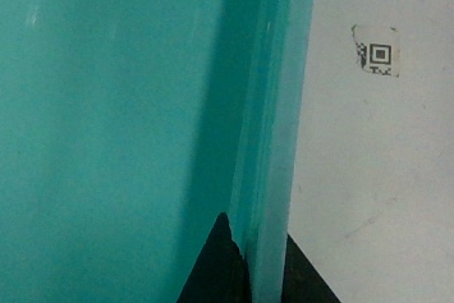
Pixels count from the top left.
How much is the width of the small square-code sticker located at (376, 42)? 1.6cm
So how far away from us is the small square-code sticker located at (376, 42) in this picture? 19.9cm
